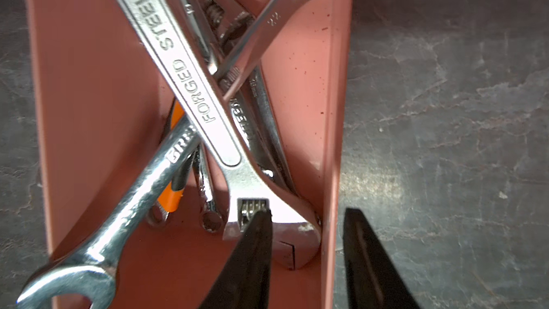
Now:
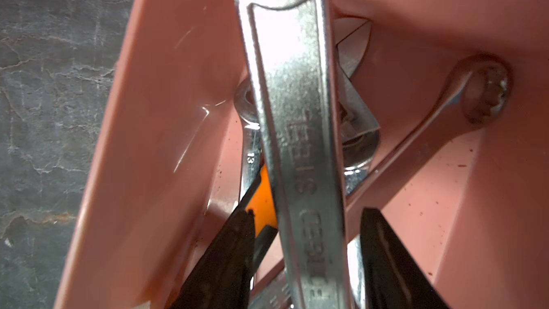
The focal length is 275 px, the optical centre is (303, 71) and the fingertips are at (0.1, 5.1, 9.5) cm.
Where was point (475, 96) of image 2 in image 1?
out of view
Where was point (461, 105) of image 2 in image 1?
out of view
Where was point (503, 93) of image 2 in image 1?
out of view
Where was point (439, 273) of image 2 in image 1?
[327, 110]
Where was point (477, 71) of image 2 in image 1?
out of view
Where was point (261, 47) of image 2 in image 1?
out of view
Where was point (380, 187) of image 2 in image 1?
[249, 50]
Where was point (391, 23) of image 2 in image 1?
out of view
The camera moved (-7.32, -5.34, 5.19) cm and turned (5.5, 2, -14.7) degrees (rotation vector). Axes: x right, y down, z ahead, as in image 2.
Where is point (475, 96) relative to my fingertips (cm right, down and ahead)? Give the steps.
Same point in image 1: out of view, so can't triangulate
Estimated depth ≈ 13.5 cm
Right of the camera = (x - centre x) × depth / focal length = (475 - 303) × 13.5 / 275 = 8.4 cm
Down from the camera = (y - centre y) × depth / focal length = (96 - 71) × 13.5 / 275 = 1.2 cm
Offset = (right, down, depth) - fingertips = (8.4, 1.2, 13.5) - (0.1, 5.1, 9.5) = (8.3, -3.9, 4.0) cm
Would closing now pinch that exact spot? no
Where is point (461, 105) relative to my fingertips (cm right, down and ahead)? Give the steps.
Same point in image 1: out of view, so can't triangulate
Estimated depth ≈ 13.2 cm
Right of the camera = (x - centre x) × depth / focal length = (461 - 303) × 13.2 / 275 = 7.6 cm
Down from the camera = (y - centre y) × depth / focal length = (105 - 71) × 13.2 / 275 = 1.6 cm
Offset = (right, down, depth) - fingertips = (7.6, 1.6, 13.2) - (0.1, 5.1, 9.5) = (7.5, -3.5, 3.7) cm
Would closing now pinch that exact spot? no
